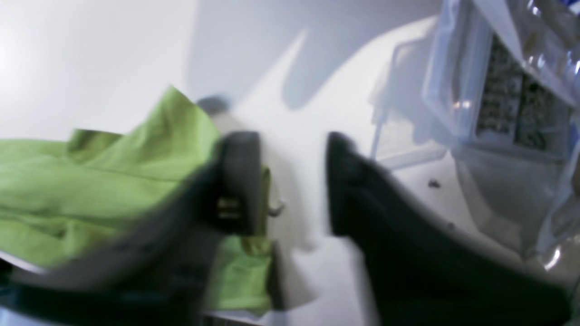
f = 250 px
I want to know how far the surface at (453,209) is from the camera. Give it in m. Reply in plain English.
Estimated at 0.222 metres.
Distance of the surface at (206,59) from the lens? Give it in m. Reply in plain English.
Roughly 0.255 metres.
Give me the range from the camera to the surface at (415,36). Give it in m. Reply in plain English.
Around 0.242 metres.
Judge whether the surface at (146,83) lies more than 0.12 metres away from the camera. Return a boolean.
true
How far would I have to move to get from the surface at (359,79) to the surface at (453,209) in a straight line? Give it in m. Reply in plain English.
Straight line: 0.148 metres.
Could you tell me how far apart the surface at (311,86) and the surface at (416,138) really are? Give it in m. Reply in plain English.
They're about 0.111 metres apart.
